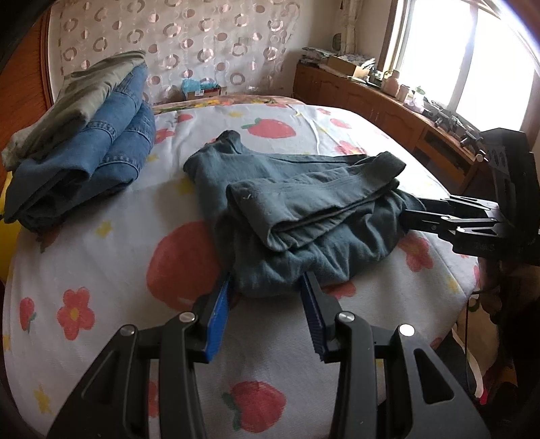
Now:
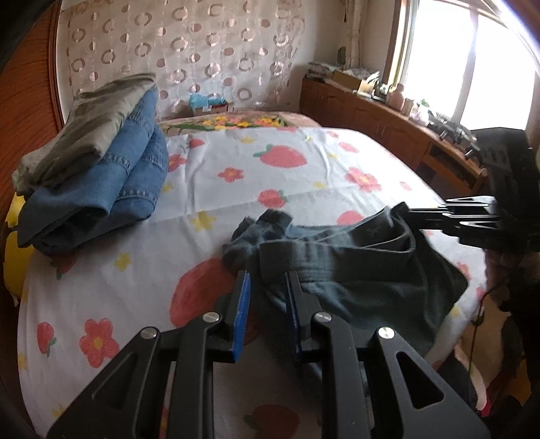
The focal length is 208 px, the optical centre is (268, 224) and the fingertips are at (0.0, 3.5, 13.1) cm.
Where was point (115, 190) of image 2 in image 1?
[98, 153]
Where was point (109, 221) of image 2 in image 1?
[91, 188]
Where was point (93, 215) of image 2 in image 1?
[76, 181]
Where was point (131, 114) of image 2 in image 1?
[118, 86]
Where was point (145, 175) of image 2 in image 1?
[130, 143]
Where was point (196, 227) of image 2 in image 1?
[179, 192]
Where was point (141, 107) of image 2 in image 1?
[129, 81]
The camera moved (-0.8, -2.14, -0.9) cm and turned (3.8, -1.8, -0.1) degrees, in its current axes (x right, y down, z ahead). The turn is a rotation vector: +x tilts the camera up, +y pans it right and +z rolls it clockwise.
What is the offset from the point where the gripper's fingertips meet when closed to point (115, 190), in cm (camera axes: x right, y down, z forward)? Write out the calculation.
Match in image 1: (98, 153)
Lens distortion: too large to triangulate
Estimated depth ≈ 14.1 cm
Right of the camera ≈ -13.2 cm
Down from the camera ≈ -3.0 cm
From the fingertips = (right, down, depth) - fingertips = (-13.2, -3.0, 14.1) - (0.0, 3.5, 13.1) = (-13.2, -6.5, 1.0) cm
Between the fingers? no
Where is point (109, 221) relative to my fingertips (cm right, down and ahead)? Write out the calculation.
Match in image 1: (91, 188)
Lens distortion: too large to triangulate
Estimated depth ≈ 14.7 cm
Right of the camera ≈ -14.4 cm
Down from the camera ≈ -0.3 cm
From the fingertips = (right, down, depth) - fingertips = (-14.4, -0.3, 14.7) - (0.0, 3.5, 13.1) = (-14.4, -3.8, 1.6) cm
Between the fingers? no
